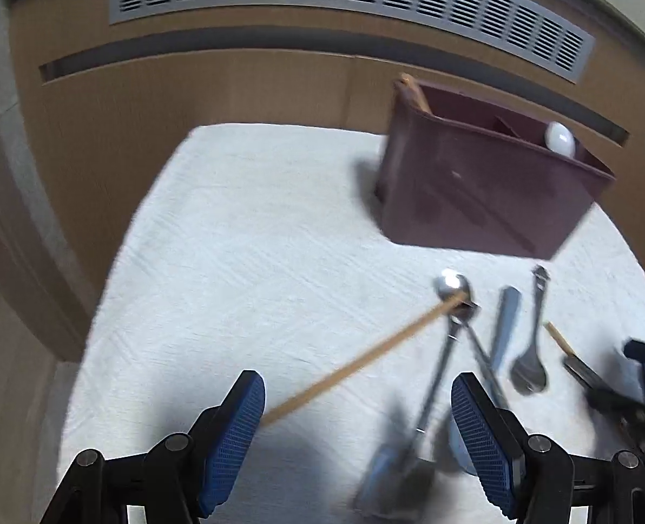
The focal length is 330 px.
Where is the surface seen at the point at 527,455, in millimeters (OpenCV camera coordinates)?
(50, 47, 60)

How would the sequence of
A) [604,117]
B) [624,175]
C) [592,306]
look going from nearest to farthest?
[592,306], [604,117], [624,175]

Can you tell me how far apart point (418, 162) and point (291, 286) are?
11.2 centimetres

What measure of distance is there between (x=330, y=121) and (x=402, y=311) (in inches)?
10.78

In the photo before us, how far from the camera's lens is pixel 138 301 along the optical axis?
18.6 cm

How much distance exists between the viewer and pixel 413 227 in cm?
23.4

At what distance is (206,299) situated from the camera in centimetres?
19.4

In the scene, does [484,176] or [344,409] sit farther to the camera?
[484,176]

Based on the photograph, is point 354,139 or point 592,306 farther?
point 354,139

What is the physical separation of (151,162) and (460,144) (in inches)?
16.01

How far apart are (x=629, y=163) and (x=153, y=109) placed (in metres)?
0.73

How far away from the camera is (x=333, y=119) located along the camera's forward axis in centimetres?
38.1

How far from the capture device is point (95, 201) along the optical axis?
0.46 meters

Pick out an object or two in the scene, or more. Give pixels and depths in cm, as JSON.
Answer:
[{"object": "maroon utensil holder", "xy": [485, 181], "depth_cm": 20.0}, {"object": "white cloth", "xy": [247, 256], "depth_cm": 22.2}, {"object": "white-ended utensil", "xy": [559, 138], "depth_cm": 22.8}]

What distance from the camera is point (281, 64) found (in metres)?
0.33

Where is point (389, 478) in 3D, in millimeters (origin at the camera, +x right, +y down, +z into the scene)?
(30, 104, 133)

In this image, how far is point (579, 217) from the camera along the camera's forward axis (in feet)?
0.72

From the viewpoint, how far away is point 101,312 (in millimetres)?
179
